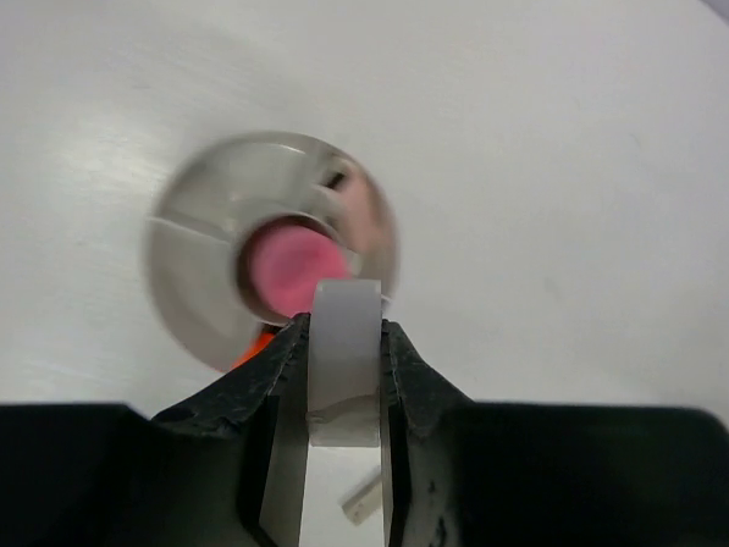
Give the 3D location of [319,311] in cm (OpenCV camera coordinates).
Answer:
(-1.3, 1.1, 13.7)

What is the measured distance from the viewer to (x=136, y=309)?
34.4cm

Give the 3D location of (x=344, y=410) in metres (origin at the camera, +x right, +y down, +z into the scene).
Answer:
(-0.005, 0.037, 0.129)

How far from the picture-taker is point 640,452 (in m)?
0.032

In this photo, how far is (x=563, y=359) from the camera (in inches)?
19.04

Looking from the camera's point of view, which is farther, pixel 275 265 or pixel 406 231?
pixel 406 231

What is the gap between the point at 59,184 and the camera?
31.3cm

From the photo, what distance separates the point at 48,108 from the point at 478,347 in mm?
381

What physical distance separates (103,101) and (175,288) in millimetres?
145

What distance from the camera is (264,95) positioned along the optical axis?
1.127ft

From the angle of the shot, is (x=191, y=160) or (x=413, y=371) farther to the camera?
(x=191, y=160)

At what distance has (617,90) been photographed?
44.2cm

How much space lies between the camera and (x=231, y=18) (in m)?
0.327

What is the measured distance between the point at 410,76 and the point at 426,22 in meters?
0.043

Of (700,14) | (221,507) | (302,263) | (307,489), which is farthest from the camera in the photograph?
(700,14)

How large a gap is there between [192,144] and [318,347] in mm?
255

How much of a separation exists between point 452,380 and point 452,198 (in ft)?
0.548

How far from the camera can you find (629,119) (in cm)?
45.3

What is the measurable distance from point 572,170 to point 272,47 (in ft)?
0.936

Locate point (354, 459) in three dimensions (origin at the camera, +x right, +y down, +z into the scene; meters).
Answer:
(-0.009, 0.166, 0.427)

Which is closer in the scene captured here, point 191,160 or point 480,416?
point 480,416

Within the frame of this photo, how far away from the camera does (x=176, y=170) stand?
33.4 centimetres

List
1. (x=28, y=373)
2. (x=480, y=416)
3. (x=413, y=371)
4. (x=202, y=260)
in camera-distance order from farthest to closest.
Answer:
(x=28, y=373)
(x=202, y=260)
(x=413, y=371)
(x=480, y=416)
